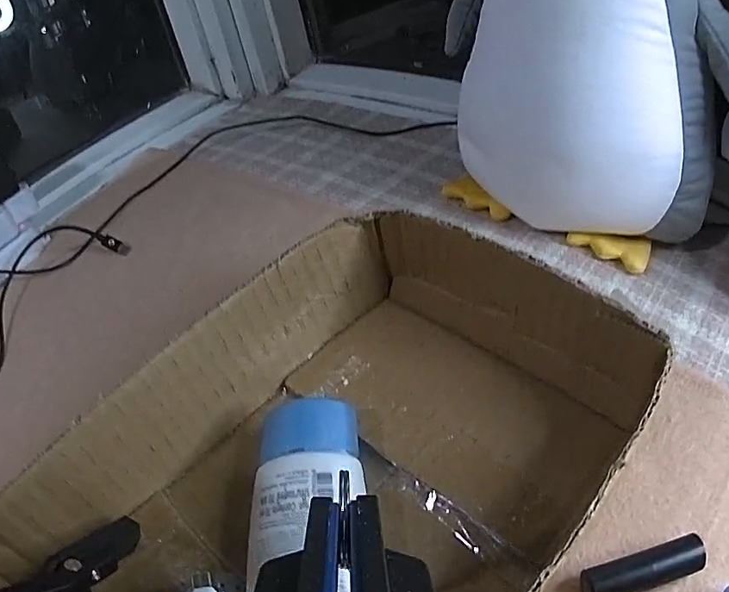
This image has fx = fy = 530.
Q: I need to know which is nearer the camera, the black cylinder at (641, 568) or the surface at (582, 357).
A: I'd say the black cylinder at (641, 568).
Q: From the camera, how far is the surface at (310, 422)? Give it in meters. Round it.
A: That's 0.21 m.
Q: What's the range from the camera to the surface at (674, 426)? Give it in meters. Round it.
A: Approximately 0.22 m.
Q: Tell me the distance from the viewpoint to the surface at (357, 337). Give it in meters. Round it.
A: Roughly 0.28 m.
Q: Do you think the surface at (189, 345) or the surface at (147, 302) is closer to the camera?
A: The surface at (189, 345) is nearer the lens.
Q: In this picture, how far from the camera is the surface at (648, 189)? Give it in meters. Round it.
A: Close to 0.27 m.
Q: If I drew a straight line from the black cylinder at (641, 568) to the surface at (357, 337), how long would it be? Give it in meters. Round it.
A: That's roughly 0.18 m.
